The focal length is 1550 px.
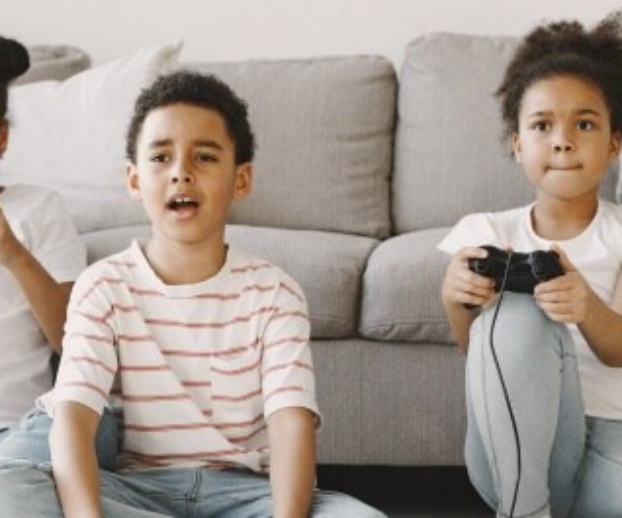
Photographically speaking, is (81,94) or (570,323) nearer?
(570,323)

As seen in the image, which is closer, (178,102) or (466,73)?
(178,102)

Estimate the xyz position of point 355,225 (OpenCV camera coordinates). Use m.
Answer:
(0.09, -0.07, 3.09)

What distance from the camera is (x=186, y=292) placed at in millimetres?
2081

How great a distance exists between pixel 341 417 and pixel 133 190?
580 millimetres

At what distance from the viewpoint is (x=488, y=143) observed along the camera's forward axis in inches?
120

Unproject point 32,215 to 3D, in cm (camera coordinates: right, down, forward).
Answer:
(-43, -7, 236)

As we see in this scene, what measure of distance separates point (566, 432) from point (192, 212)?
1.98 feet

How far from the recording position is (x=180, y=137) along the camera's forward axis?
2061 mm

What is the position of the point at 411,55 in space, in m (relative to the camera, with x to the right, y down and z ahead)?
(0.21, -0.42, 3.23)

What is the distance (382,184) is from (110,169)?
0.56 metres

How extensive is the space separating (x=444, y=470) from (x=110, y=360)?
2.52 ft

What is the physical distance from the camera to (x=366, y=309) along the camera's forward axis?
250 centimetres

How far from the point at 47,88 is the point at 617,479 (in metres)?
1.49

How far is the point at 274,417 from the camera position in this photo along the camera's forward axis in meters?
2.01

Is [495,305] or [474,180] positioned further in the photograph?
[474,180]

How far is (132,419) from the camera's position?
2076mm

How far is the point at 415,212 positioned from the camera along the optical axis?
10.2 ft

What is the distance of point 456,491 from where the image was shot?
271 cm

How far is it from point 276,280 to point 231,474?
27 cm

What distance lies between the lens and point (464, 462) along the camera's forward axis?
97.7 inches
